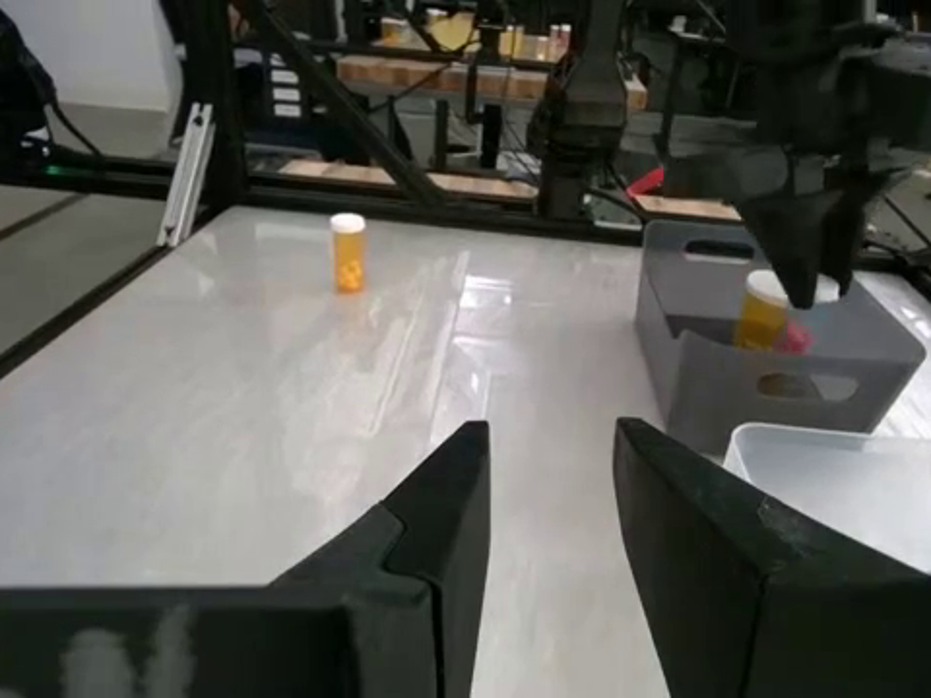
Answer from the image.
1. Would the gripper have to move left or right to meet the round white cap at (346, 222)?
left
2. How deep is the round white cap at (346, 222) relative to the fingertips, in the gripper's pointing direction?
41.4 centimetres
